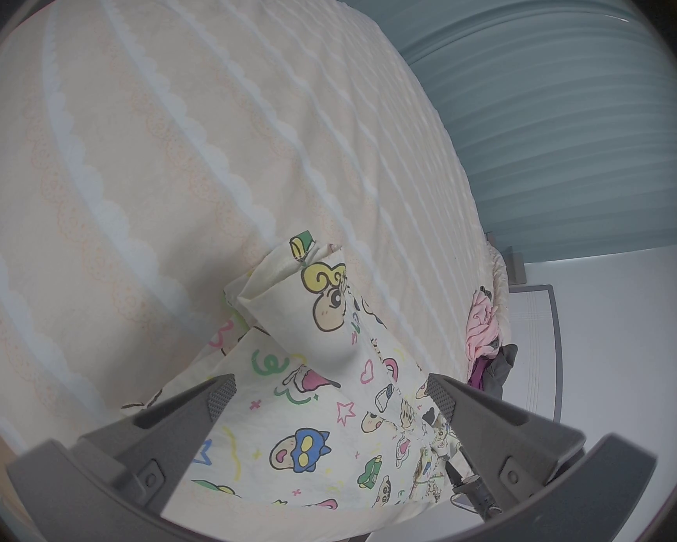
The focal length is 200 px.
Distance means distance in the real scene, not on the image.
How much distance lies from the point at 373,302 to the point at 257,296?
0.144 m

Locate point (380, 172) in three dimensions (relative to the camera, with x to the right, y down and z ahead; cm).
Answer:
(6.0, -14.0, 27.0)

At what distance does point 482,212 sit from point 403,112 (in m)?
1.275

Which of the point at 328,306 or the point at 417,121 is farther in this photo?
the point at 417,121

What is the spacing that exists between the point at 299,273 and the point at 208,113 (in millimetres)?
146

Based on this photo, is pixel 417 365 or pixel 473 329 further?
pixel 473 329

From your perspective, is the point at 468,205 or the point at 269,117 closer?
the point at 269,117

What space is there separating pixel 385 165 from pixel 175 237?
0.290m

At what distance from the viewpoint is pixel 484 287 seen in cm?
83.2

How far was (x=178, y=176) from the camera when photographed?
0.326ft

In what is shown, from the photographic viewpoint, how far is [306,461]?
0.117 m

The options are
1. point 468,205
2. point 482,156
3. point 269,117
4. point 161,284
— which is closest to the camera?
point 161,284

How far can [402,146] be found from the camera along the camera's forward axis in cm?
35.2

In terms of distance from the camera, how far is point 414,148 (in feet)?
1.317

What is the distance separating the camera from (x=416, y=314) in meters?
0.288

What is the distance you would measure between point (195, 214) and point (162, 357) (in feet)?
0.285

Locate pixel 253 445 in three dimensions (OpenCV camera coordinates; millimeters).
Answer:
(-53, 109, 94)

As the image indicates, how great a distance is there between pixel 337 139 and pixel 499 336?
0.769 metres

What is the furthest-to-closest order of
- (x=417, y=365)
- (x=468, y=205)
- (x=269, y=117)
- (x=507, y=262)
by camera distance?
1. (x=507, y=262)
2. (x=468, y=205)
3. (x=417, y=365)
4. (x=269, y=117)

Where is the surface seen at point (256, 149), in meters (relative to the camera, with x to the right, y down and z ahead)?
(-0.064, -0.098, 0.141)

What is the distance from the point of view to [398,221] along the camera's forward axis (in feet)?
0.932

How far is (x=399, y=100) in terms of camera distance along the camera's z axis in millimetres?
420

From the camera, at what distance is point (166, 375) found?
8.1 centimetres
